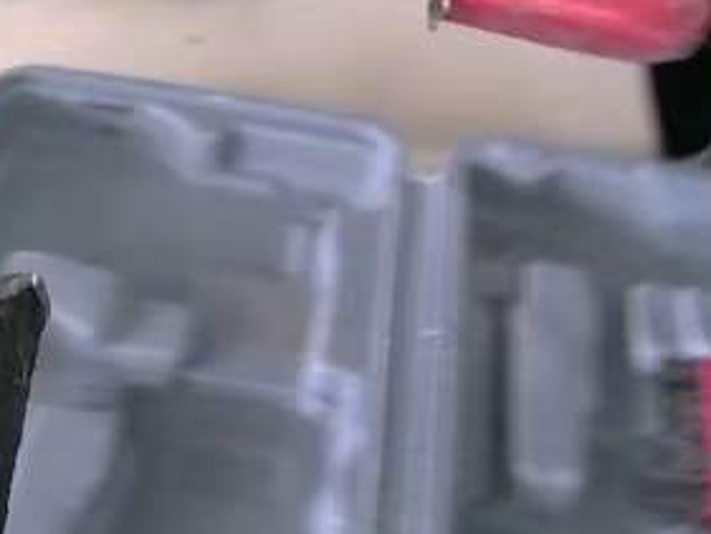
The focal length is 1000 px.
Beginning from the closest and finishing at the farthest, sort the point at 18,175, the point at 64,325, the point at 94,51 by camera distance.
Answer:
the point at 64,325 → the point at 18,175 → the point at 94,51

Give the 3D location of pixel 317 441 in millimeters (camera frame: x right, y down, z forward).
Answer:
(-9, 40, 231)

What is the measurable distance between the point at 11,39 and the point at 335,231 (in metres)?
0.129

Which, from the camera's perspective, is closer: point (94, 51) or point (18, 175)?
point (18, 175)

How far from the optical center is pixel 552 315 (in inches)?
9.89

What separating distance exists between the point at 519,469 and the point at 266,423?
59 mm

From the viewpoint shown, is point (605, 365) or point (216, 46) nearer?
point (605, 365)

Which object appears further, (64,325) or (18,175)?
(18,175)

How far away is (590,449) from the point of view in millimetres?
237

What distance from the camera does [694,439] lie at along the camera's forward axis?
236mm

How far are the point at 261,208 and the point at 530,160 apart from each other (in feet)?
0.246

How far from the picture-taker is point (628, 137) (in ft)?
1.041

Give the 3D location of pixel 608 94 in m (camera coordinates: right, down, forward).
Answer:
(0.083, -0.057, 0.329)

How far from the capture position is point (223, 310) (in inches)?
10.08

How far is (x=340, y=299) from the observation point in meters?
0.253

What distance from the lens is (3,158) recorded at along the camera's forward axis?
26.7 cm

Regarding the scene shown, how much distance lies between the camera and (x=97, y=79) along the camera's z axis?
0.271 metres

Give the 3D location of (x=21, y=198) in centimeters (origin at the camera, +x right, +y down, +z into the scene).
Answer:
(-9.2, -1.9, 26.7)

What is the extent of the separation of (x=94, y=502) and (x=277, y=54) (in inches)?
6.60

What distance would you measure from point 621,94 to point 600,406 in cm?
12.8

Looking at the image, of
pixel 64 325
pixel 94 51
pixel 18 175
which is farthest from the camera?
pixel 94 51

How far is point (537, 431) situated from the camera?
231 mm

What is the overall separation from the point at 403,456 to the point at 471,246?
0.069 m
